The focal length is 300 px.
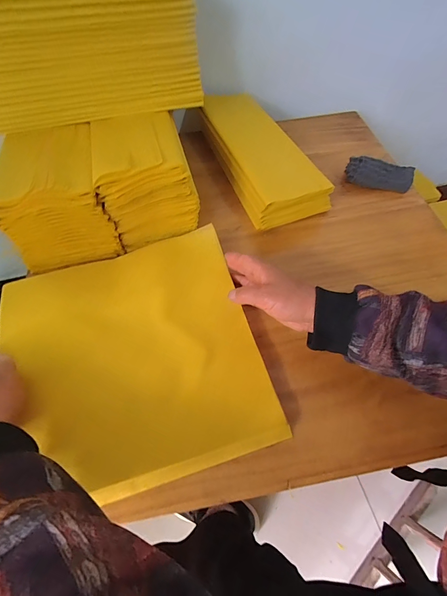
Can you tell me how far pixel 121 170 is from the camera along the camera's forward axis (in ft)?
1.189

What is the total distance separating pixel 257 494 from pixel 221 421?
81 mm

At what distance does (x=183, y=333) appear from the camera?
0.375 metres

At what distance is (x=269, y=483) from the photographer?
0.311 metres

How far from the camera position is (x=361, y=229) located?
485mm

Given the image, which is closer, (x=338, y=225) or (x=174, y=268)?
(x=174, y=268)

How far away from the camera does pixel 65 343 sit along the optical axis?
1.192ft

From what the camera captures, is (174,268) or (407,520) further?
(407,520)

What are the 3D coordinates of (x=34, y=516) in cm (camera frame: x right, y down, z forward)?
(-12.0, 13.9, 18.5)

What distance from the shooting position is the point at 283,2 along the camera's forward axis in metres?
0.412

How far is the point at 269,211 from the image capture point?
1.492ft

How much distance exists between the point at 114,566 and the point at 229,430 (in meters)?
0.163

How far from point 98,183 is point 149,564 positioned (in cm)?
37.8

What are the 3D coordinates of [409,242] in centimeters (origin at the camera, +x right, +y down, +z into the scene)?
(29.1, -8.7, 46.9)

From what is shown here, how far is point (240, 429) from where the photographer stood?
0.323 m

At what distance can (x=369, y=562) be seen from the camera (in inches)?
23.90

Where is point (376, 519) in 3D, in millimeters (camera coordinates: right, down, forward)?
(337, 491, 651)

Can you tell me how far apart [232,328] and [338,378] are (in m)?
0.145

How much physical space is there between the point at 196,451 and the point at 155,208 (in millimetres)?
315

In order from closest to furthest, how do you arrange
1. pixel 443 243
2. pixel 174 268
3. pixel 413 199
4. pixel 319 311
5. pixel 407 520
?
pixel 319 311 → pixel 174 268 → pixel 443 243 → pixel 413 199 → pixel 407 520

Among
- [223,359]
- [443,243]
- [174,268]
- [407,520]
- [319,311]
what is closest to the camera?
[319,311]

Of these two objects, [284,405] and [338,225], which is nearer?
[284,405]

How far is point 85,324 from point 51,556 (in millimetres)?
240
